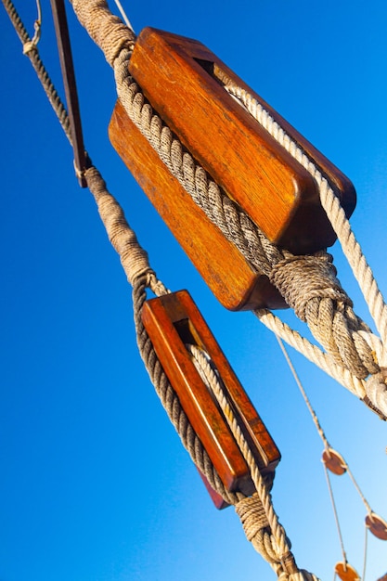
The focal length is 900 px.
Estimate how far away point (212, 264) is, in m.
1.09
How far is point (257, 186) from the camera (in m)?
0.98
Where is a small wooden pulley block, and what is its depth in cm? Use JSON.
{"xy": [199, 398], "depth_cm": 105.8}
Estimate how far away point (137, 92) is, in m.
1.18
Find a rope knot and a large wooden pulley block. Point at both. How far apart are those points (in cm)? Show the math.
Rope knot: pixel (308, 281), depth ≈ 93.8 cm
Large wooden pulley block: pixel (226, 161), depth ≈ 101.4 cm
Gap across the image ≈ 15.9 cm
Depth gap = 101.4 - 93.8 = 7.6 cm
Total distance = √(gap across the image² + depth gap²) = √(15.9² + 7.6²) = 17.6 cm
